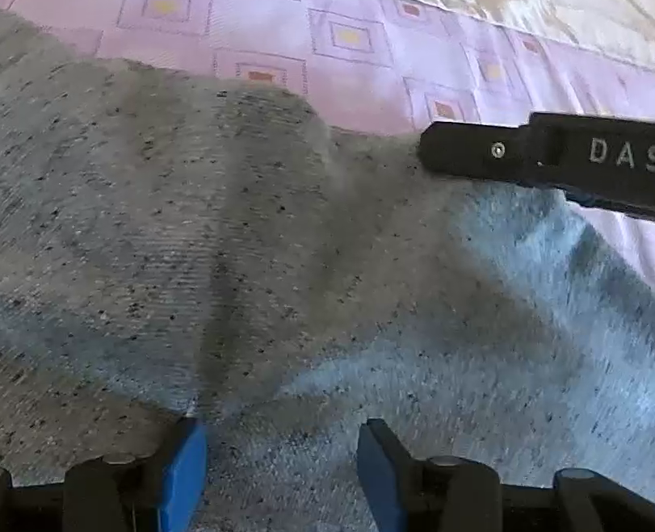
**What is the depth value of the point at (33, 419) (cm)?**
Roughly 11.0 cm

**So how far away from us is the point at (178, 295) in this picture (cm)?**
Roughly 12.8 cm

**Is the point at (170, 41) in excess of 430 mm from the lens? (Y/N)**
N

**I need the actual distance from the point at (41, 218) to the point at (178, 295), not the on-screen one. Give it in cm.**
Roughly 3.6 cm

